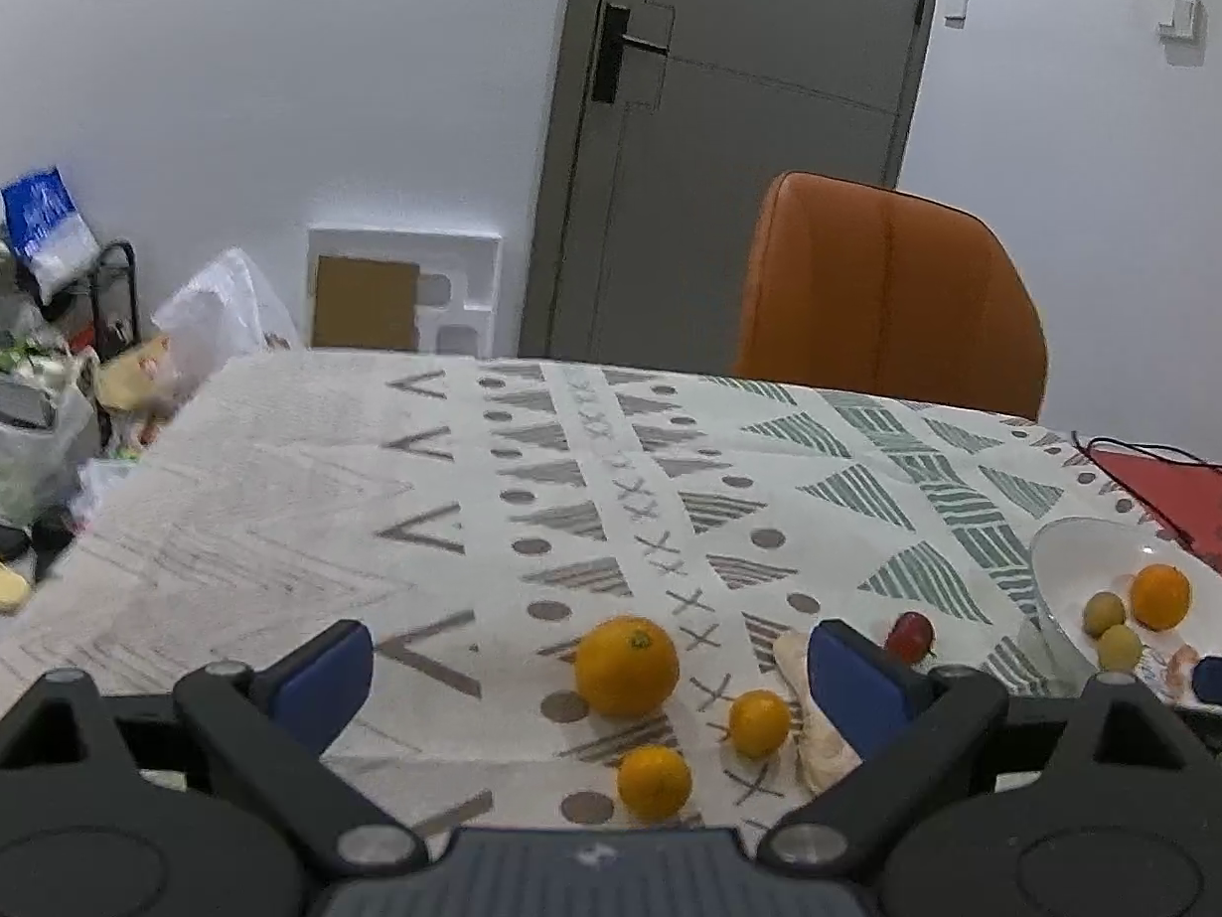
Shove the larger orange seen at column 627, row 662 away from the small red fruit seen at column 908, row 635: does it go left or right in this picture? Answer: Left.
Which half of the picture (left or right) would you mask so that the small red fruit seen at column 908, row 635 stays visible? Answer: Left.
